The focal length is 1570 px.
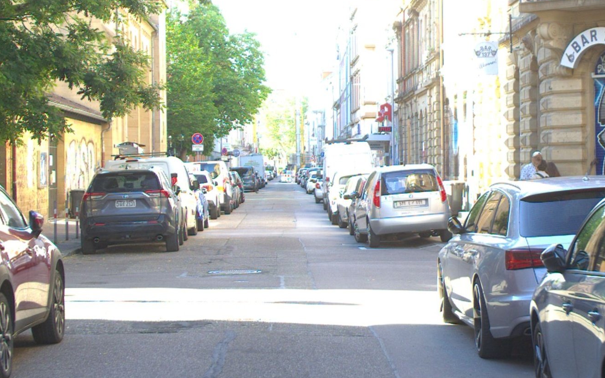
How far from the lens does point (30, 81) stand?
29925mm

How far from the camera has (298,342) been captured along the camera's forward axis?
45.1ft

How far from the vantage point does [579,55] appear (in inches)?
1202

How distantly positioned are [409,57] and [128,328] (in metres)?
61.9

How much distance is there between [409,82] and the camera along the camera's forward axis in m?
76.5

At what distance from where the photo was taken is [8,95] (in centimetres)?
3057

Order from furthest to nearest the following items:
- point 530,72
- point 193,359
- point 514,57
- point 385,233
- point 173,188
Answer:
1. point 530,72
2. point 514,57
3. point 385,233
4. point 173,188
5. point 193,359

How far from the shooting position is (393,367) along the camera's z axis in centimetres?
1224

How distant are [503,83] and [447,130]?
49.4ft

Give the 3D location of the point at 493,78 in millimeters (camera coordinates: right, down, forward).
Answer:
(5264, -3027, 43326)

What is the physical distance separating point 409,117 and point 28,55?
47.4 m

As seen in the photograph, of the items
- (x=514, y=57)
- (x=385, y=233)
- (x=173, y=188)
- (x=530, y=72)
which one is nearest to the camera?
(x=173, y=188)

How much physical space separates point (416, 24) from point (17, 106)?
4239cm

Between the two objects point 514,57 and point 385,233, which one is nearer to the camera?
point 385,233

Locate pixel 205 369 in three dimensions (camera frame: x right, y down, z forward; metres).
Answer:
(-0.73, 1.35, 11.81)

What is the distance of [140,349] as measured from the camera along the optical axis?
44.1ft

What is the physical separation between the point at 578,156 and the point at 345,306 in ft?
48.3

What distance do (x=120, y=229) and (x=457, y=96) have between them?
26.5 m

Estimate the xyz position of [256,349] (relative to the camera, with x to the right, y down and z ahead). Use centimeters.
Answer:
(-38, 134, 1321)

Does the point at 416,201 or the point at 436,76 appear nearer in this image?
the point at 416,201

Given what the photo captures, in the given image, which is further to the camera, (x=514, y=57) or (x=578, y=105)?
(x=514, y=57)

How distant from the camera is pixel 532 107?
37662 millimetres

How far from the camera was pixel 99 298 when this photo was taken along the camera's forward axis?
1846 centimetres
